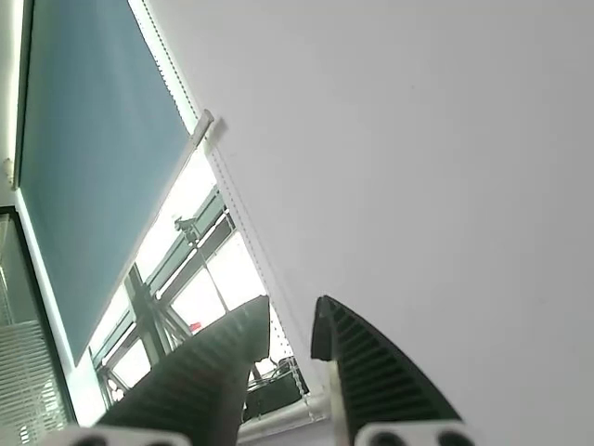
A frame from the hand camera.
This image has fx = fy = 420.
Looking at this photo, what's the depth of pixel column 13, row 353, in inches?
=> Close to 118.6in.
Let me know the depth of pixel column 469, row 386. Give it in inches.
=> It's about 19.8in away.
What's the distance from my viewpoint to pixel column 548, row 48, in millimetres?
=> Maybe 388mm.
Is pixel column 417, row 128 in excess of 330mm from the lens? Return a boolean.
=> true
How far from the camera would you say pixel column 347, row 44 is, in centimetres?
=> Around 57.3cm.
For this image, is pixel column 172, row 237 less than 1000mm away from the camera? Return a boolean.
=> false
